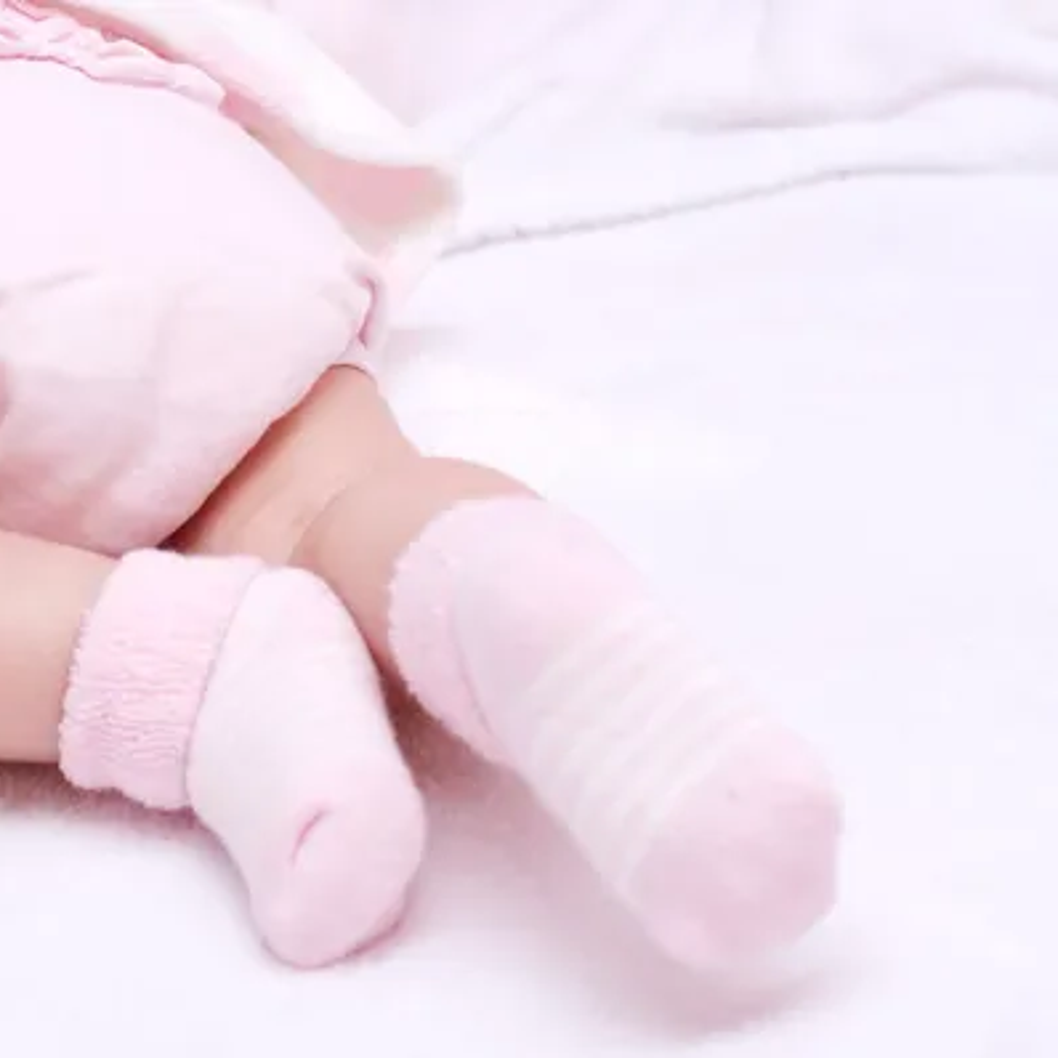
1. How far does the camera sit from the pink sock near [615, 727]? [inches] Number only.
20.3
